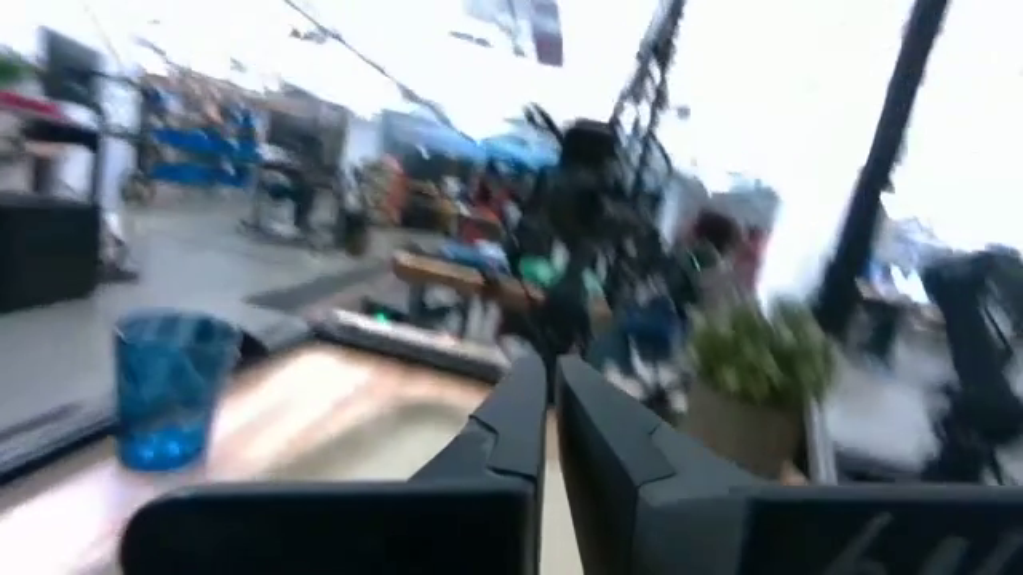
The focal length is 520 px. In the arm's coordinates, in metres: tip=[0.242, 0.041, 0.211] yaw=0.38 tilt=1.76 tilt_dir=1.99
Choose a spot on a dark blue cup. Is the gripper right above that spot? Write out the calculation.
Dark blue cup: at (176, 345)
Going straight down, the gripper lands: below the image
Gap right in the image ≈ -0.250 m
Gap up in the image ≈ 0.273 m
Image right, in the arm's axes = (cos(yaw), sin(yaw)) = (cos(0.38), sin(0.38)) = (0.929, 0.371)
Image up, in the arm's axes = (-sin(yaw), cos(yaw)) = (-0.371, 0.929)
Move = gap right × image right + gap up × image up = -0.250 × (0.929, 0.371) + 0.273 × (-0.371, 0.929) = (-0.334, 0.161) m
Target = tip + move = (0.242, 0.041) + (-0.334, 0.161) = (-0.092, 0.202) m
Distance to move = √((-0.334)² + 0.161²) = 0.371 m
Lined up (within 0.02 m)? 0.371 ≥ 0.02, so no
